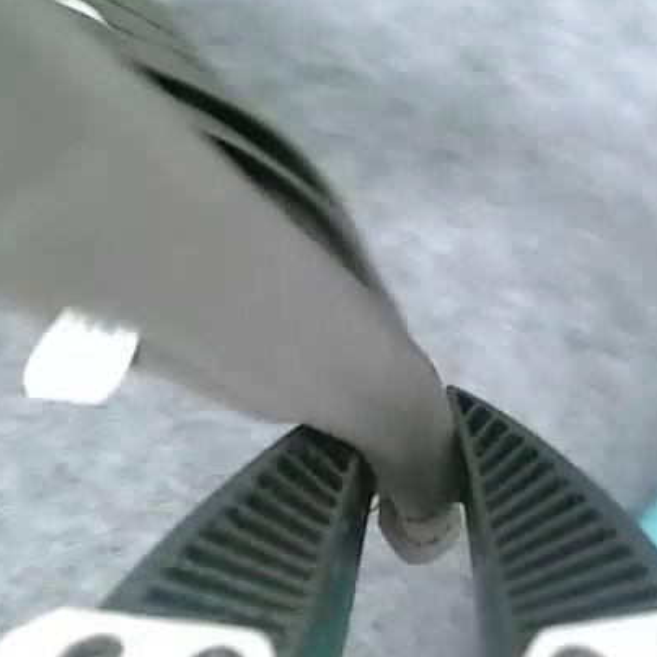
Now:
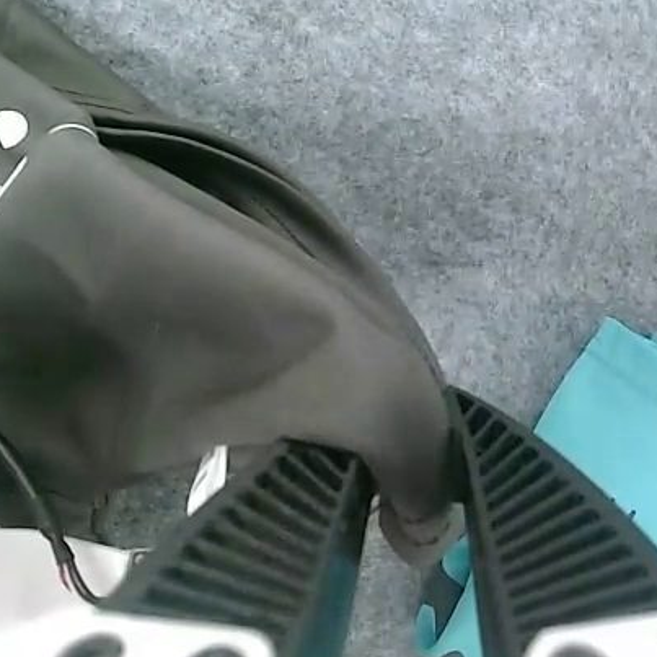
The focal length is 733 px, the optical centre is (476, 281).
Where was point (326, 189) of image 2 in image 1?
[483, 248]
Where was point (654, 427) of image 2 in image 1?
out of view
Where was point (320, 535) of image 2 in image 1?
on the gripper
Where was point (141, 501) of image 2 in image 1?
hidden
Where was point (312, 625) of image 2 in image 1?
on the gripper
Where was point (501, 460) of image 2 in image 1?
on the gripper
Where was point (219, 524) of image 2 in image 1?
on the gripper
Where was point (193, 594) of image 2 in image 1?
on the gripper
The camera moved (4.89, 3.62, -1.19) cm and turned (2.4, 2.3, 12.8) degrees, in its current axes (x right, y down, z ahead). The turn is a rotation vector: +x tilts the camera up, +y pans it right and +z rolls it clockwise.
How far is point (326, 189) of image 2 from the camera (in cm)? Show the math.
In image 1: (483, 248)
Lens distortion: small
With the camera's turn undone = (483, 248) rotated by (-2.4, -2.3, -12.8) degrees = (450, 281)
Shift in x = 450 - 326 = 124 px
Pixels from centre = 450 - 476 = -26 px
Depth = (focal length * move right - pixels from centre * move ahead) / shift = (733 * 4.89 - (-26) * (-1.19)) / 124 = (3584.37 - 30.94) / 124 = 3553.43 / 124 = 28.7 cm
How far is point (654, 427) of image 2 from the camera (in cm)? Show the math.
In image 1: out of view, so can't triangulate
Depth ~ 30.5 cm
